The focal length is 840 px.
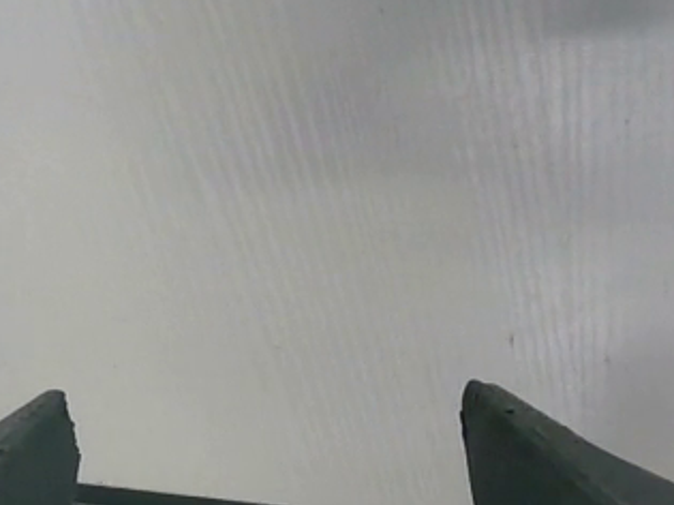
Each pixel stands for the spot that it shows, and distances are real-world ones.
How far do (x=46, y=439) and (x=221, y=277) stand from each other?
0.155 meters

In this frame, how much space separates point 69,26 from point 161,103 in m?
0.034

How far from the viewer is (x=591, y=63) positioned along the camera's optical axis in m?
0.204

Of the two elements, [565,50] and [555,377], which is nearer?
[565,50]

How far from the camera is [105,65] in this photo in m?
0.245

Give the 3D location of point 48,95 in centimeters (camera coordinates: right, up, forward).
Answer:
(-9.0, 4.9, 25.8)

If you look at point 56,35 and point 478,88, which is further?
point 56,35

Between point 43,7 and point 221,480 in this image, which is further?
point 221,480

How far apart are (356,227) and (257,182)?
3.2cm

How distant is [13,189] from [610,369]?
0.203 m

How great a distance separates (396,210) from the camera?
0.243 meters

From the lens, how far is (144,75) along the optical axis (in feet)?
0.797

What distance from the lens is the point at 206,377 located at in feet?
1.012

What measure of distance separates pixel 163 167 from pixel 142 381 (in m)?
0.101

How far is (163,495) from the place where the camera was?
1.184ft

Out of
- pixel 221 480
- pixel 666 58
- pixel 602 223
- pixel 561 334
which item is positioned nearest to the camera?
pixel 666 58

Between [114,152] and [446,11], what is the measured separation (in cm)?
11.4

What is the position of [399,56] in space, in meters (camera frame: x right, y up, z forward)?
(0.015, 0.049, 0.217)

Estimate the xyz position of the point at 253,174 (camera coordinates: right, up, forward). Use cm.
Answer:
(-2.5, 2.3, 25.1)

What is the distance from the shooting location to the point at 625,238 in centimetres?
22.7

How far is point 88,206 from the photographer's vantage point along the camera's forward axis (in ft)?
0.912

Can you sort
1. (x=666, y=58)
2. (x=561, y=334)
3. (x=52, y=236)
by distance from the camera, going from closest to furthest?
(x=666, y=58) < (x=561, y=334) < (x=52, y=236)

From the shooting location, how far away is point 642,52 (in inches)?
7.85
